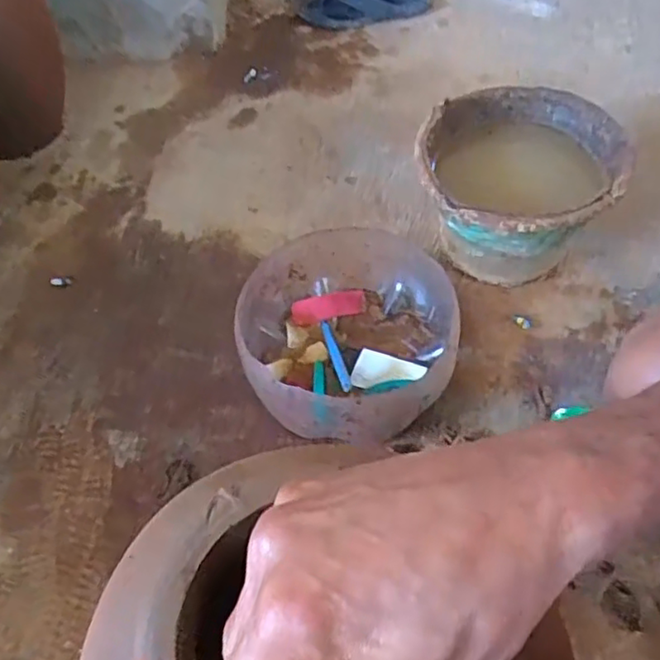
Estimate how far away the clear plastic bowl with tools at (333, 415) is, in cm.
74.7
